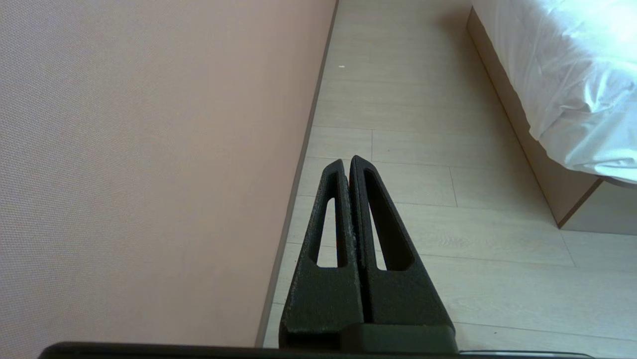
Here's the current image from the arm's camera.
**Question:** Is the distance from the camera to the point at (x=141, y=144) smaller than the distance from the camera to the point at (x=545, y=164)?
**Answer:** yep

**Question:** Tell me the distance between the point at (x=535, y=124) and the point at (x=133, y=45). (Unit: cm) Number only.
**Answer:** 93.0

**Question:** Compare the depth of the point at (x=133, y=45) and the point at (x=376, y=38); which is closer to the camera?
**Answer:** point at (x=133, y=45)

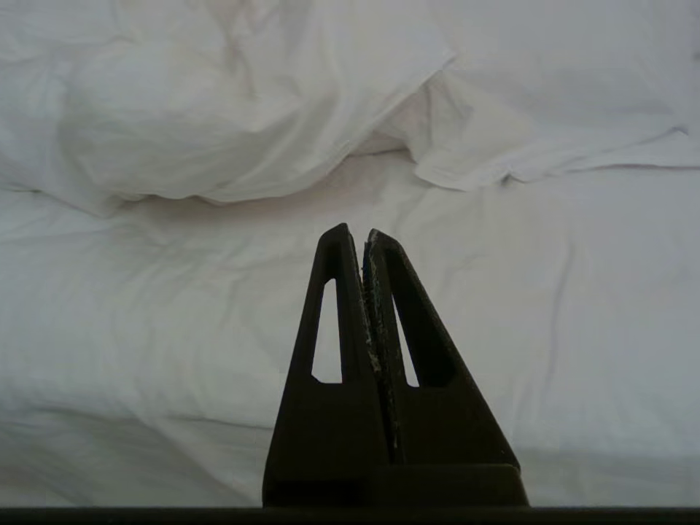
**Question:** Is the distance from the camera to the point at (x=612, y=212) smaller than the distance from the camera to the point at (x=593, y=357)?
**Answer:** nope

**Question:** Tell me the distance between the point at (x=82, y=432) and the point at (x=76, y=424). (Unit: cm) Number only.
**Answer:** 1.0

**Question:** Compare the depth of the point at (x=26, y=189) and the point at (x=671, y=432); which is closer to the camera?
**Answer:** point at (x=671, y=432)

